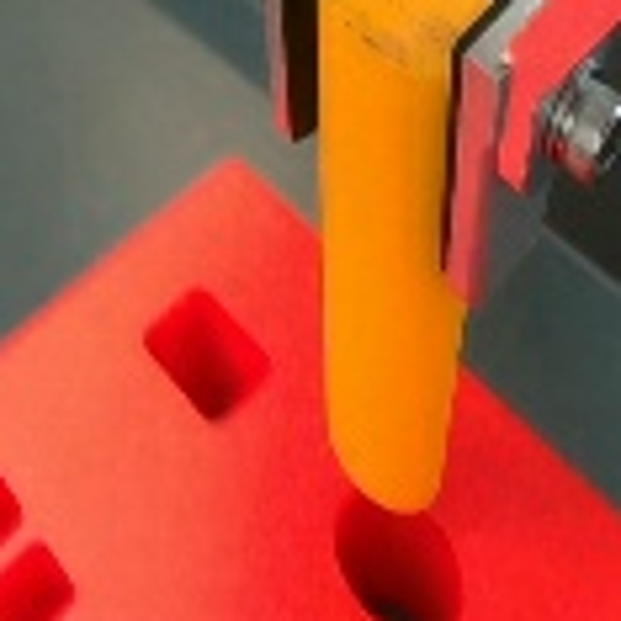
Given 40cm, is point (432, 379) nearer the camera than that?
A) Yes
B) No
A
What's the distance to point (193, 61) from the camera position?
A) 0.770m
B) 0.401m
B
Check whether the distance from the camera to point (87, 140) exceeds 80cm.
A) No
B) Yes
A
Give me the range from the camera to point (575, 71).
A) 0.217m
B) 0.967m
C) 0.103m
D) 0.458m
C
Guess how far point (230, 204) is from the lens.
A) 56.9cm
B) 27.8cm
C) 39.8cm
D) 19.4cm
B
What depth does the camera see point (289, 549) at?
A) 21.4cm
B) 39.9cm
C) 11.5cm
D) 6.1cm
A
